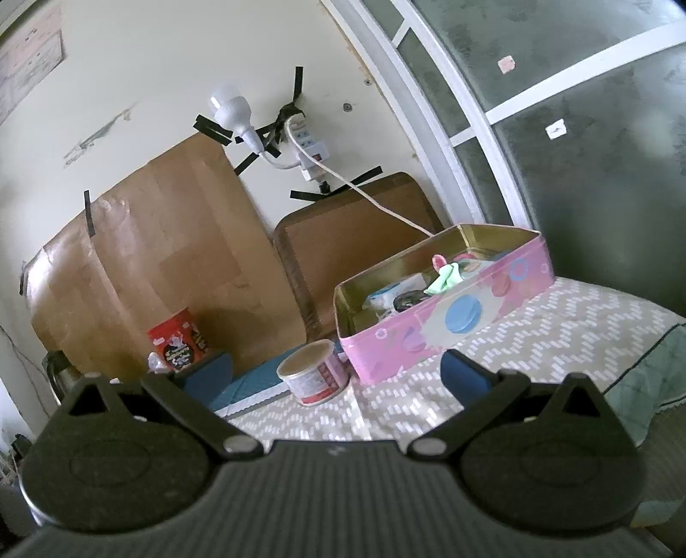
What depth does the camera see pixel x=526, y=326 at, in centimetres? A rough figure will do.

Approximately 31 cm.

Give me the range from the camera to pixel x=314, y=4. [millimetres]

About 646 mm from the camera.

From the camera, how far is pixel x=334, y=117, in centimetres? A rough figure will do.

70 cm from the camera.

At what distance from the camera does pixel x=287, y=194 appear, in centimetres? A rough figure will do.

Around 70 cm.

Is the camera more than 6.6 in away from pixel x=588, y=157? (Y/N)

Y

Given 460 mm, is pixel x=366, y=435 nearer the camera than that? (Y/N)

Y

